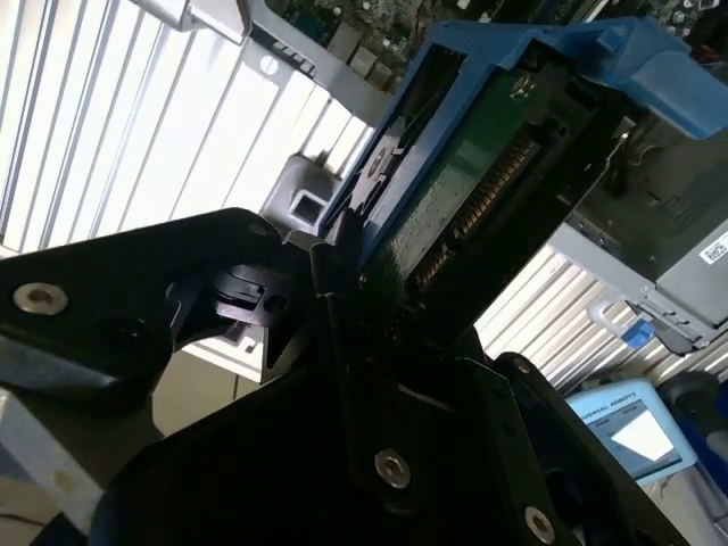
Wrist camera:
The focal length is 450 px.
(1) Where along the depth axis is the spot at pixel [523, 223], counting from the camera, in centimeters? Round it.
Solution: The spot at pixel [523, 223] sits about 9 centimeters away.
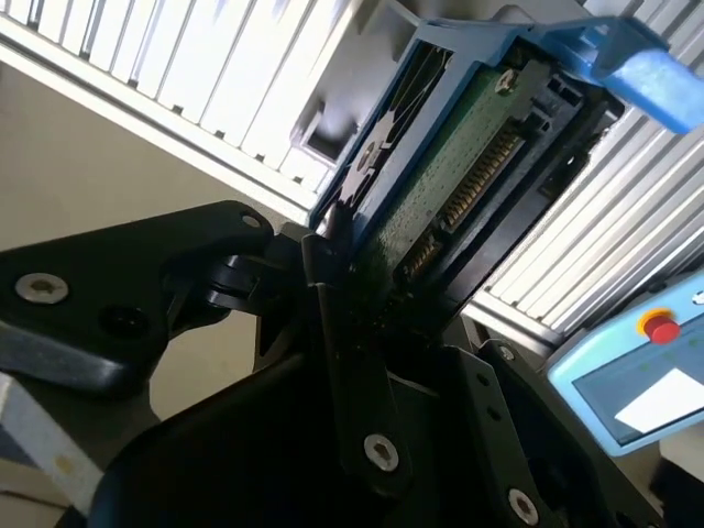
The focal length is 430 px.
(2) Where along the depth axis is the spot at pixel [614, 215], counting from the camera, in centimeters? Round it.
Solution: The spot at pixel [614, 215] sits about 44 centimeters away.
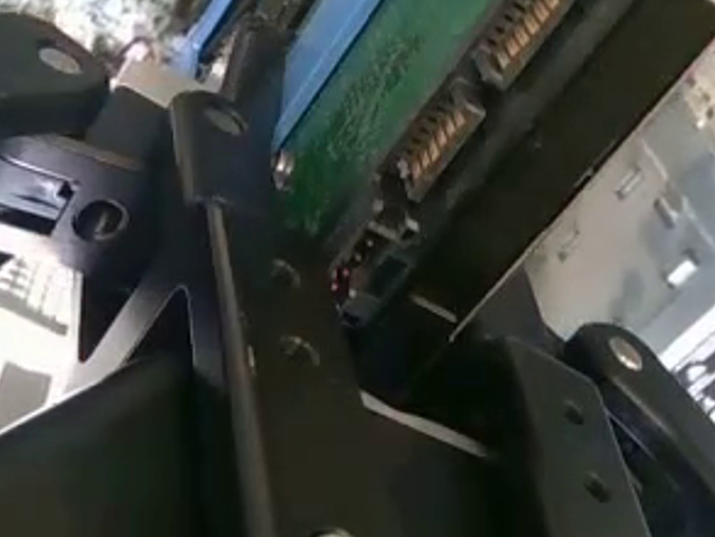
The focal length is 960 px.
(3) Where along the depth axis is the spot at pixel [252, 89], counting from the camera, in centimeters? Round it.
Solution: The spot at pixel [252, 89] sits about 13 centimeters away.
